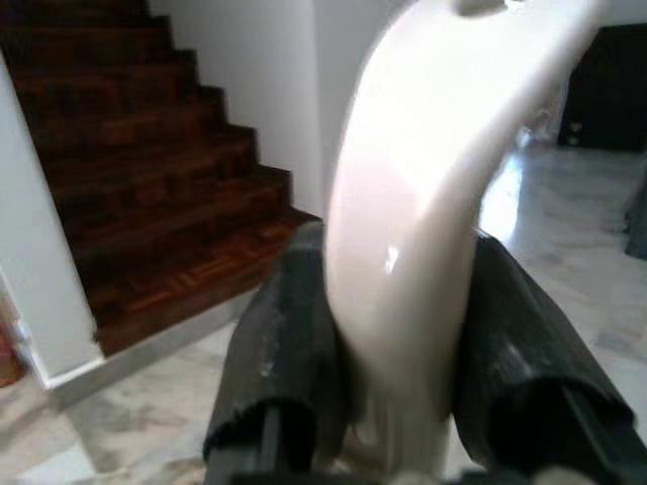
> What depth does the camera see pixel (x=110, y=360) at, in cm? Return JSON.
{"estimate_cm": 110.1}
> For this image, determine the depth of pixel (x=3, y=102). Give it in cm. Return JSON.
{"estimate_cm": 85.2}
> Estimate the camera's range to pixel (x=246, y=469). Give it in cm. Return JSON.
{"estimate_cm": 7.6}
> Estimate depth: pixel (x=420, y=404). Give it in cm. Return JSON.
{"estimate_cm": 6.3}
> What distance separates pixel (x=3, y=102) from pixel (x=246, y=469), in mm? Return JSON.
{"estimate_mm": 1067}
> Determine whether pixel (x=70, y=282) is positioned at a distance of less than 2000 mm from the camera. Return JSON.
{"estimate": true}
